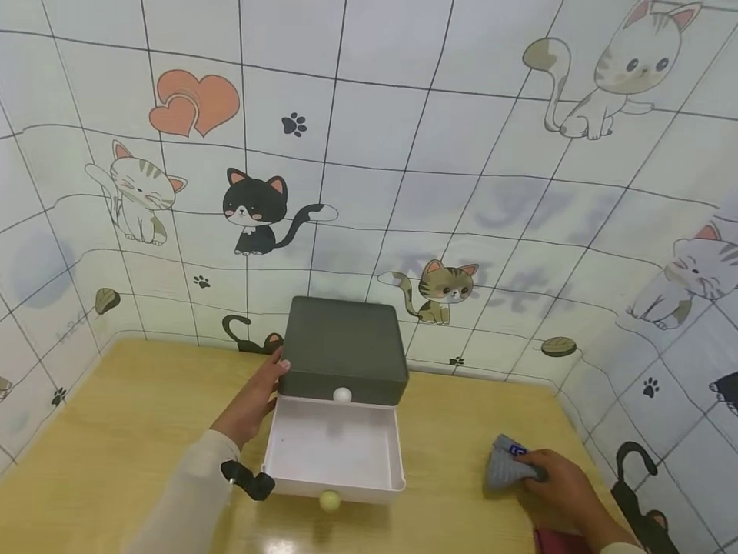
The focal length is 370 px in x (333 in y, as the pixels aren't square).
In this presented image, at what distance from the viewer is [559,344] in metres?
0.82

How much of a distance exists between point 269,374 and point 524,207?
0.51 meters

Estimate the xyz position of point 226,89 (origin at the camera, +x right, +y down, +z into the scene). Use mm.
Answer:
(-187, -272, 459)

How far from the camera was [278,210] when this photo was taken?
58.3cm

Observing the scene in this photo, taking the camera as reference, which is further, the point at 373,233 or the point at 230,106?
the point at 373,233

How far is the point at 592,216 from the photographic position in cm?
66.1

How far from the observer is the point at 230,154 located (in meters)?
0.52

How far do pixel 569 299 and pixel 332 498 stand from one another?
58.3 cm

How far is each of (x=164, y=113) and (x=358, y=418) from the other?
58.8 cm

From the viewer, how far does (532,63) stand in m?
0.48

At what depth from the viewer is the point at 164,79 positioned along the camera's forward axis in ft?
1.46

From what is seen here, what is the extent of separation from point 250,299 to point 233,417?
27.9 centimetres

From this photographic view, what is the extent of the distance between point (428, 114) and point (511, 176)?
0.19m

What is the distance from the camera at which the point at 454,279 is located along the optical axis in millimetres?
731

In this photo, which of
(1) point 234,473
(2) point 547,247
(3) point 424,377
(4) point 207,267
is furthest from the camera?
(3) point 424,377

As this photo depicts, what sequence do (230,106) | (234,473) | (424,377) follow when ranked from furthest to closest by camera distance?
(424,377)
(230,106)
(234,473)

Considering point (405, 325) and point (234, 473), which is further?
point (405, 325)

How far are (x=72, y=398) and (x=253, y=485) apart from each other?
0.43 m

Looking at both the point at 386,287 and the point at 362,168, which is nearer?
the point at 362,168

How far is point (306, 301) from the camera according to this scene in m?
0.66

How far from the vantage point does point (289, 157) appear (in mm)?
522

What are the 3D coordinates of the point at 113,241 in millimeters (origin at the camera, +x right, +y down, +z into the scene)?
(-451, -70, 593)

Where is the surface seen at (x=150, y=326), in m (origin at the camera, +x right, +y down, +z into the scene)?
(-0.474, 0.120, 0.740)
